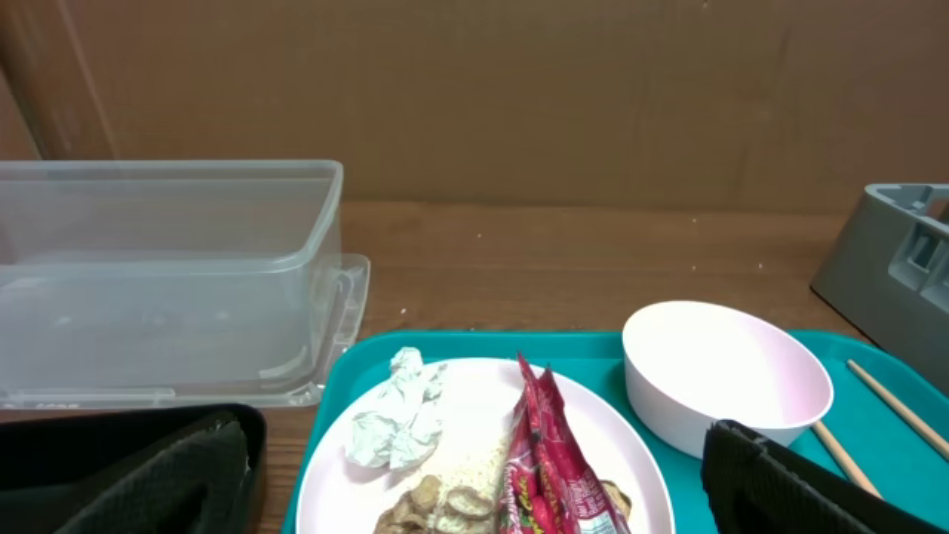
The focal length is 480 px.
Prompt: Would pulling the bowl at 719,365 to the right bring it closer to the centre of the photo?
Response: No.

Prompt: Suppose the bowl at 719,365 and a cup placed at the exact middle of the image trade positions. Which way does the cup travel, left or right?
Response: Right.

